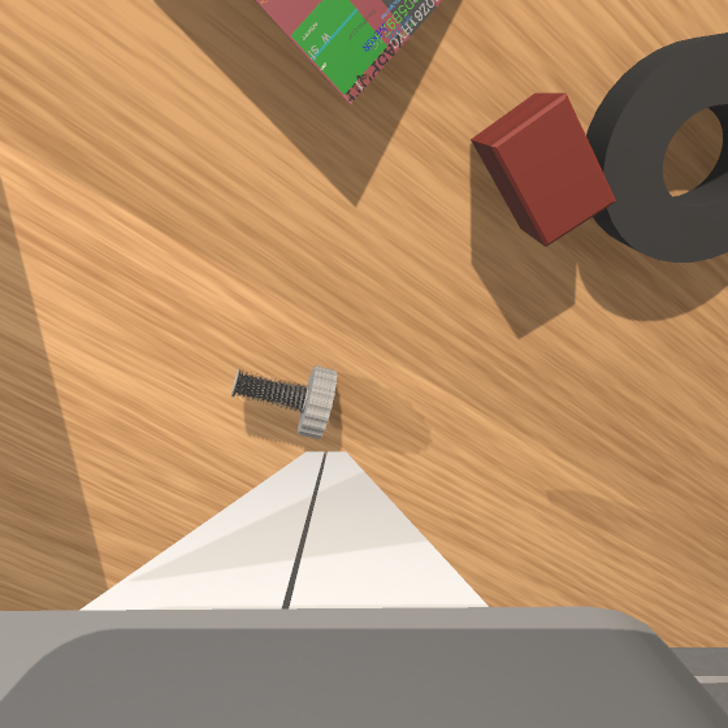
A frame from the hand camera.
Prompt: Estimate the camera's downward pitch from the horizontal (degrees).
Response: 63

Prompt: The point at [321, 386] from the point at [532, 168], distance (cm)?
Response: 10.6

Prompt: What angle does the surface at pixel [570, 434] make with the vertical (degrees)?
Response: 90

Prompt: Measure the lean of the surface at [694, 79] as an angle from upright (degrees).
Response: 90

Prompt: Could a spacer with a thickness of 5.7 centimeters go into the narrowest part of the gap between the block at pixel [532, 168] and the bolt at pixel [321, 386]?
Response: Yep

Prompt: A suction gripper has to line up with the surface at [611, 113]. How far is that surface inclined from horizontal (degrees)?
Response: 90

